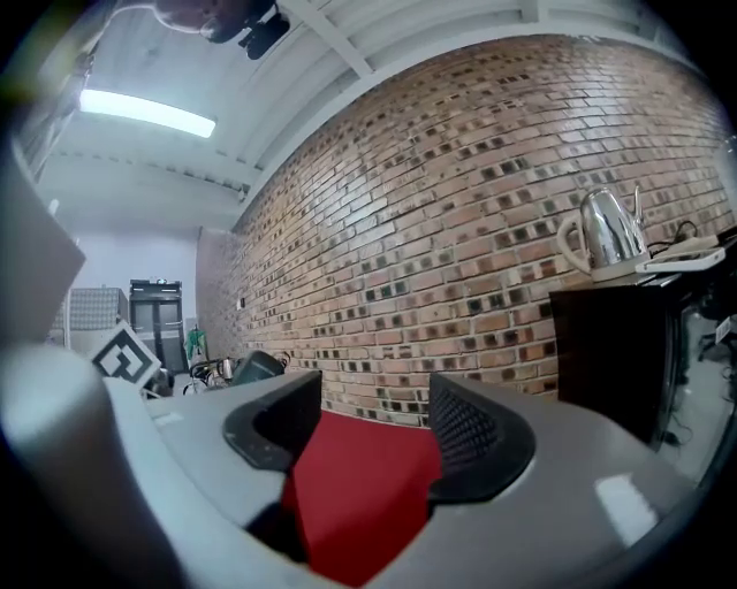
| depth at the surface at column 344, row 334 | 78.5cm |
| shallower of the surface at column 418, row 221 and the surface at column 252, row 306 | the surface at column 418, row 221 |
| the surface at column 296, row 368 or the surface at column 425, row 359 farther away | the surface at column 296, row 368 |
